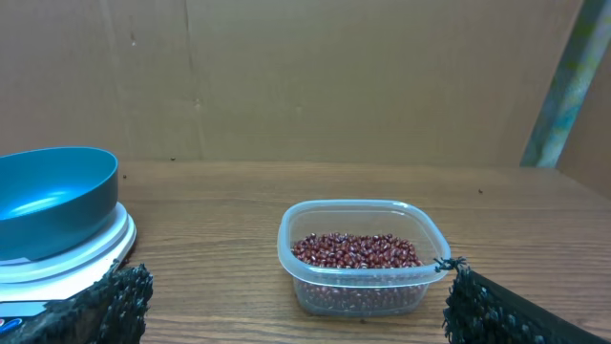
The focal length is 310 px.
gripper nearer the white scale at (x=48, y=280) vs the blue bowl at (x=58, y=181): white scale
